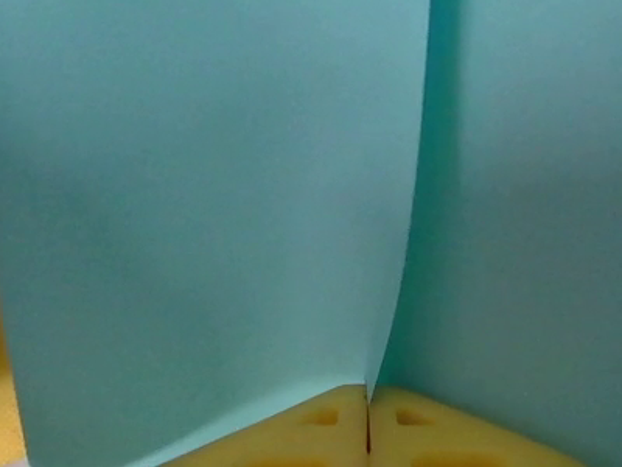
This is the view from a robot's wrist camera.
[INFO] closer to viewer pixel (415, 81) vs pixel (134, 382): pixel (415, 81)
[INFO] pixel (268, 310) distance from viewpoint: 4.0 inches
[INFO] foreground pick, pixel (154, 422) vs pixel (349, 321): pixel (349, 321)
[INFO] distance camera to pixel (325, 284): 3.8 inches
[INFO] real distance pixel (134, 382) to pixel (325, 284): 1.7 inches
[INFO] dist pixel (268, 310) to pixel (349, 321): 0.6 inches
